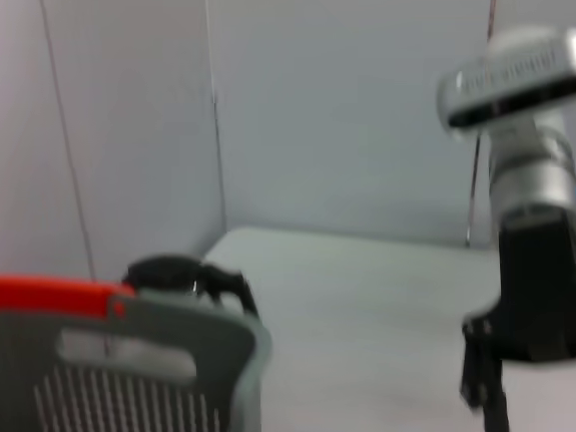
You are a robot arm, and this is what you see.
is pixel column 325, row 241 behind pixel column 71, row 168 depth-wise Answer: Yep
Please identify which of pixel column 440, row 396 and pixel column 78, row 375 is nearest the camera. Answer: Pixel column 78, row 375, it seems.
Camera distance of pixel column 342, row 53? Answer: Somewhere near 0.843 meters.
